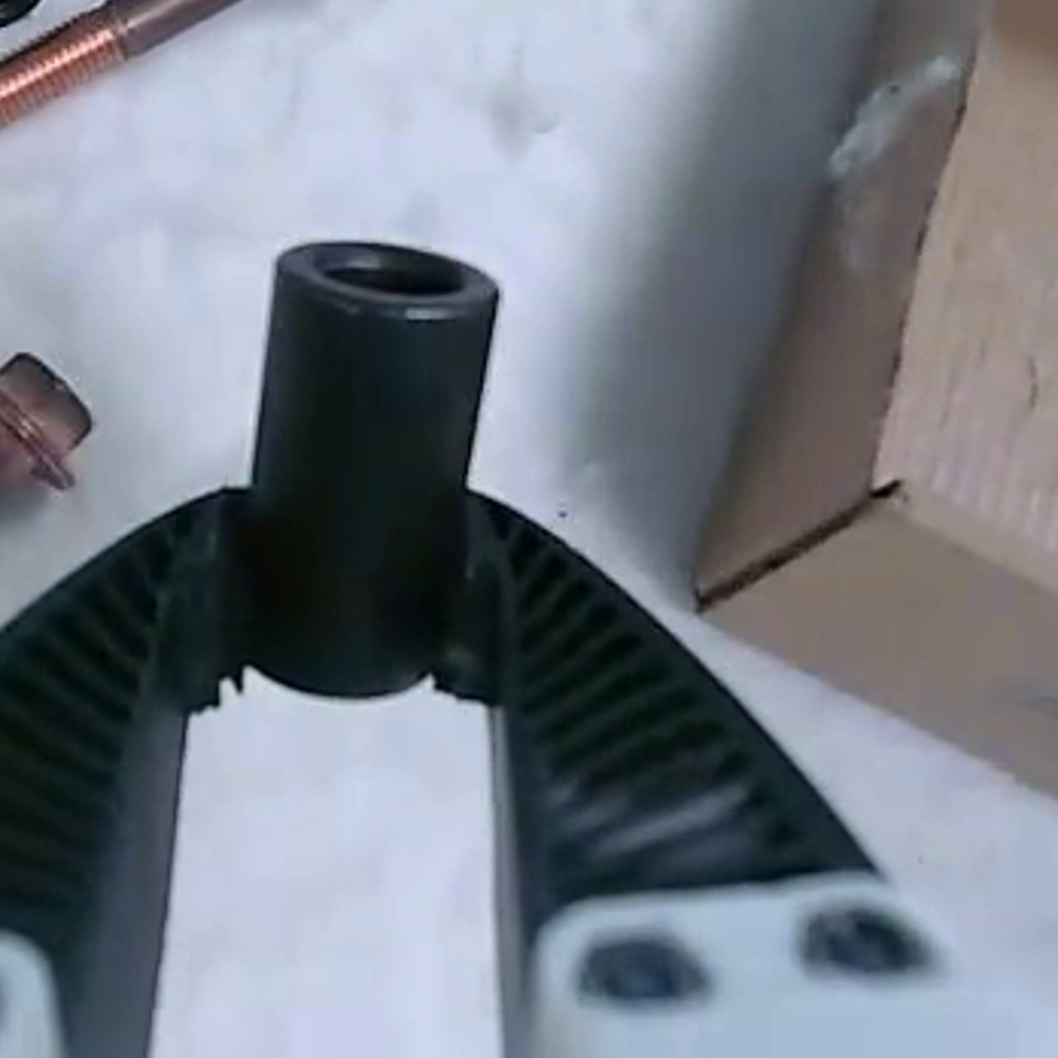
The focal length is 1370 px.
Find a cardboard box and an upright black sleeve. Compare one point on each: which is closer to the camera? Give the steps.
Cardboard box: pixel (992, 481), depth ≈ 20.5 cm
Upright black sleeve: pixel (375, 390), depth ≈ 10.5 cm
Comparison: 10.5 < 20.5
Answer: upright black sleeve
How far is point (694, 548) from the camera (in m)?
0.193
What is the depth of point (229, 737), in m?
0.172
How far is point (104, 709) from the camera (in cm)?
9.7
